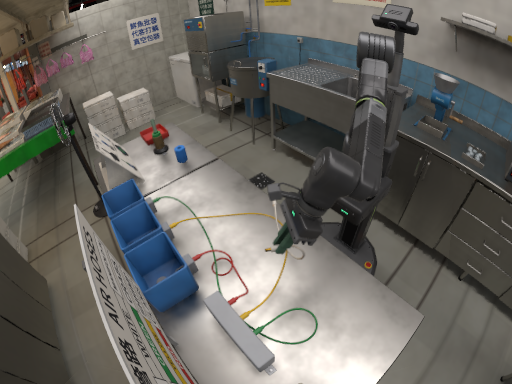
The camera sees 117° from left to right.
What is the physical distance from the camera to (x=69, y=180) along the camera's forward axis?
105.84 inches

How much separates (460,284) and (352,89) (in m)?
1.942

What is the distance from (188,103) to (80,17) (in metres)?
2.503

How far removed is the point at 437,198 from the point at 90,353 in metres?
2.549

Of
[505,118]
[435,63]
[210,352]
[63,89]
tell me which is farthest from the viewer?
[63,89]

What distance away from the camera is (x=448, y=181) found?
4.029 ft

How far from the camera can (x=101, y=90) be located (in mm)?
3480

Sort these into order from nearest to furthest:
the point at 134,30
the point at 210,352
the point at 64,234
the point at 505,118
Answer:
the point at 210,352, the point at 505,118, the point at 64,234, the point at 134,30

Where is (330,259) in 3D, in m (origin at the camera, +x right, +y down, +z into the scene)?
(0.241, 0.218, 0.766)

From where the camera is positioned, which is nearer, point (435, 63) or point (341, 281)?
point (341, 281)

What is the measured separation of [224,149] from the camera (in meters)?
2.871

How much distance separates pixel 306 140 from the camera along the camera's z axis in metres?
2.539

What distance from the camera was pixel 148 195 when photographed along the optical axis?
105.5cm

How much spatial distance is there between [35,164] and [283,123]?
4.269 metres

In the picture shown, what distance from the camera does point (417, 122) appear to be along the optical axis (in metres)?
1.437

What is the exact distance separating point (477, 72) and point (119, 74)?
4.778m

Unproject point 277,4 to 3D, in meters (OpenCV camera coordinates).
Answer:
(0.245, -2.138, 2.292)

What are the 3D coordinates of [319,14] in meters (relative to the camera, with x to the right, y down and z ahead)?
(0.633, -1.768, 2.004)

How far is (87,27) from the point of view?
107.45 inches

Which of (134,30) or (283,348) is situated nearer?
(283,348)

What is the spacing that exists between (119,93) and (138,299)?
438.0cm

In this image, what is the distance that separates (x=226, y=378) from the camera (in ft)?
1.680

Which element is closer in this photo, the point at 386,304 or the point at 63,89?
the point at 386,304
